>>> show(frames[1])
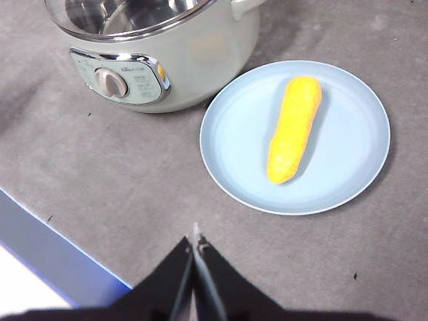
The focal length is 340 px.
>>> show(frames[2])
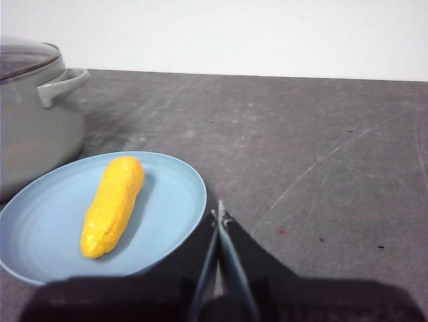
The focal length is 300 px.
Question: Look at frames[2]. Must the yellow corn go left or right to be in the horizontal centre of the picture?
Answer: Right

